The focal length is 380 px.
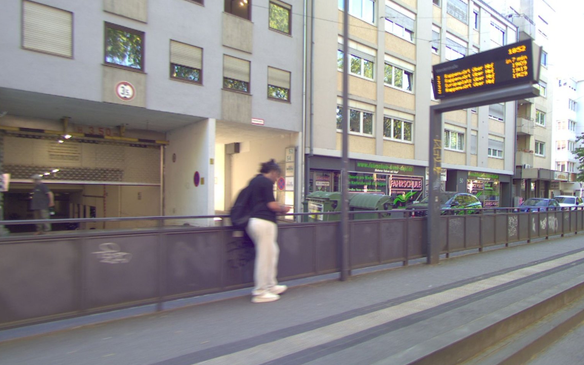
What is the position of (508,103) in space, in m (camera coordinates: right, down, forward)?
(17.06, -6.02, 29.38)

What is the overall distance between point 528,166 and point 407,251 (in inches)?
1156

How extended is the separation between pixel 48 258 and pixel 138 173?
18618 mm

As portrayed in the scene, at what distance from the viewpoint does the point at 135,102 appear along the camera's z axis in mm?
12596

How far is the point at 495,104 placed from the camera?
28.2m

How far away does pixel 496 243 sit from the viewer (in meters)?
9.13

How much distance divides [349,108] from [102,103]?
9.88m

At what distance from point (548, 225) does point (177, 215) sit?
11100 mm

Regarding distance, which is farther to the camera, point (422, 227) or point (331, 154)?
point (331, 154)

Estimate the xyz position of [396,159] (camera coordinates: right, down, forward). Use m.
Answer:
(5.68, -1.18, 20.54)

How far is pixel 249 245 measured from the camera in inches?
180

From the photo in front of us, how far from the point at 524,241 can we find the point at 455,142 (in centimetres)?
1621

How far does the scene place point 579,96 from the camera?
165 ft

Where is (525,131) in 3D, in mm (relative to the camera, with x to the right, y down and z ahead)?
(20336, -4271, 32395)

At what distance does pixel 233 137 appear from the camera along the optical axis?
1944 centimetres

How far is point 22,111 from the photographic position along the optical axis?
14.0 m

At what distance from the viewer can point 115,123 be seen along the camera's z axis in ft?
52.8

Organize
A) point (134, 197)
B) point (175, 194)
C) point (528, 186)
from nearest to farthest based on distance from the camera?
point (175, 194), point (134, 197), point (528, 186)

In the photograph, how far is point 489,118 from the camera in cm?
2740

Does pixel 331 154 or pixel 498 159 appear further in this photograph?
pixel 498 159

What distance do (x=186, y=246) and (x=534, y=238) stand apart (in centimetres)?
1054

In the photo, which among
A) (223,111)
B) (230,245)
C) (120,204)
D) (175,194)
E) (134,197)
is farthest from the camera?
(120,204)

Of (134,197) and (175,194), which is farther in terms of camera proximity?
(134,197)
